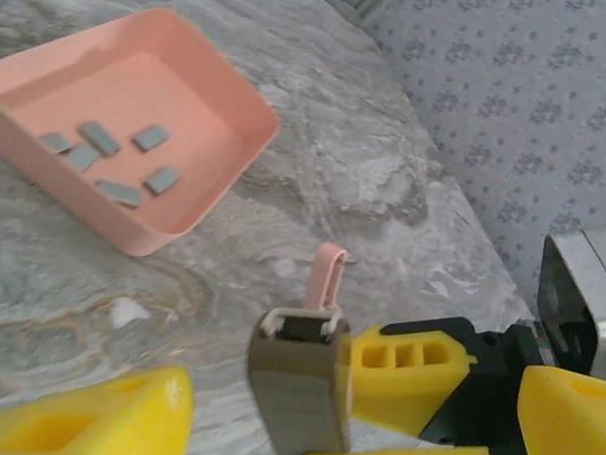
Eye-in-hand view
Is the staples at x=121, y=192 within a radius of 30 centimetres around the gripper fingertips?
Yes
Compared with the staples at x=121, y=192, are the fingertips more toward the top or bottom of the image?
Bottom
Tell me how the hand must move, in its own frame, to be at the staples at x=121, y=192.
Left: 15.2 centimetres, down: 3.1 centimetres, forward: 19.5 centimetres
